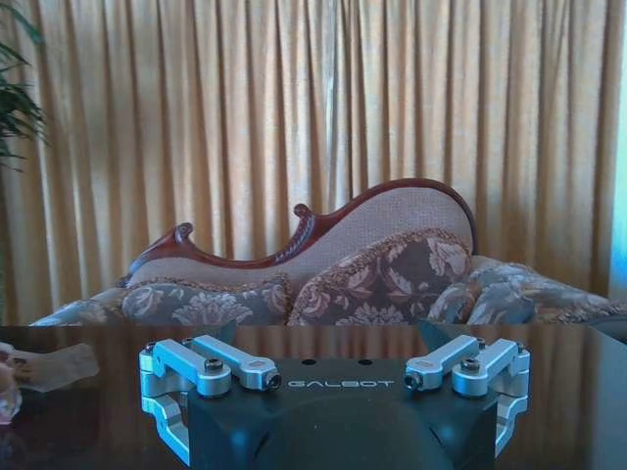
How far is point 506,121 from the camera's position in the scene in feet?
7.390

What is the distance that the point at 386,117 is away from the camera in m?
2.278

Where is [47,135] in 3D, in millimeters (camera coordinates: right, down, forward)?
(-1593, -620, 2308)

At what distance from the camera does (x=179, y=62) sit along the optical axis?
2248 mm

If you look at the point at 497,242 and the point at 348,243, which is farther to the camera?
the point at 497,242

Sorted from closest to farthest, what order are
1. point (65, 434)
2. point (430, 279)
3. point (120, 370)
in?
point (65, 434) → point (120, 370) → point (430, 279)

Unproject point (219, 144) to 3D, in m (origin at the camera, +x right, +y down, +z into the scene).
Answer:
(-0.536, -0.557, 2.290)

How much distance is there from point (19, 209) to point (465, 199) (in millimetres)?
2734

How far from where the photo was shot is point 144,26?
7.310ft

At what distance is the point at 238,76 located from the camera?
7.355 ft

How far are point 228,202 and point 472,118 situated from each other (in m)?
1.533

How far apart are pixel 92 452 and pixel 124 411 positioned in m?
0.057

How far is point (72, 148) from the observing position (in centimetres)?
231.9

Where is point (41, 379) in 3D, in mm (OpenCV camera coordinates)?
(-293, 156, 415)

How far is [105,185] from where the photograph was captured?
2350mm

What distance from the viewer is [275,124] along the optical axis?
2264 millimetres

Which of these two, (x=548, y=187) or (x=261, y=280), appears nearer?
(x=261, y=280)

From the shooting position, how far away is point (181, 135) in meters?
2.299

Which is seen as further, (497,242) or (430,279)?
(497,242)

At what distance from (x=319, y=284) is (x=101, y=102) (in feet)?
5.888

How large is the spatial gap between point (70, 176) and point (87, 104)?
1.488 feet

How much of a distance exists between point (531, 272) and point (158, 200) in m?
2.026

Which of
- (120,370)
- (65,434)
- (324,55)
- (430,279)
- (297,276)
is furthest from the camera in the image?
(324,55)
